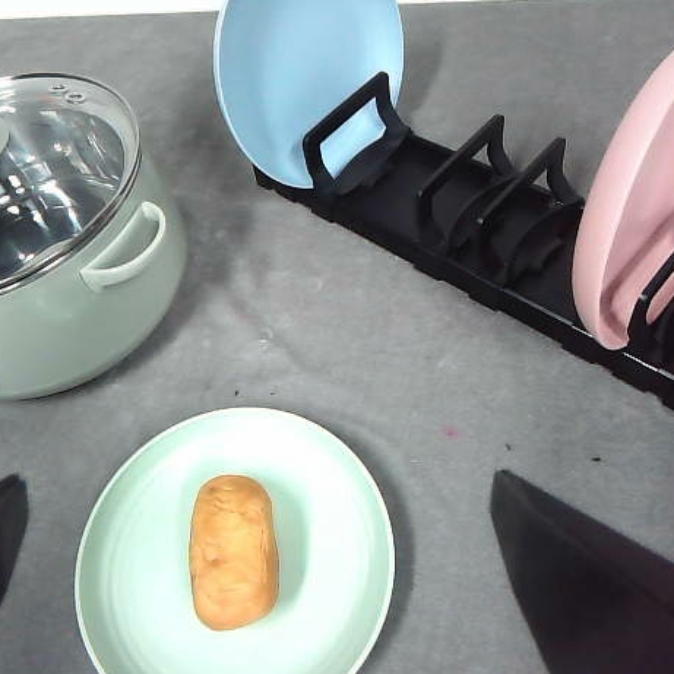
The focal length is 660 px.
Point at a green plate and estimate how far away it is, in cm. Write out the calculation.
Position in the image: (130, 570)
Endpoints: (78, 548), (394, 548)
Span in the image = 394 − 78 = 316 px
Actual span ≈ 19.9 cm
Depth = focal length × actual span ÷ span in the image = 660 × 19.9 ÷ 316 = 41.6 cm
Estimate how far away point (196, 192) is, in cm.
64.4
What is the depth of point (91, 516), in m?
0.437
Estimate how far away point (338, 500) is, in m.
0.430
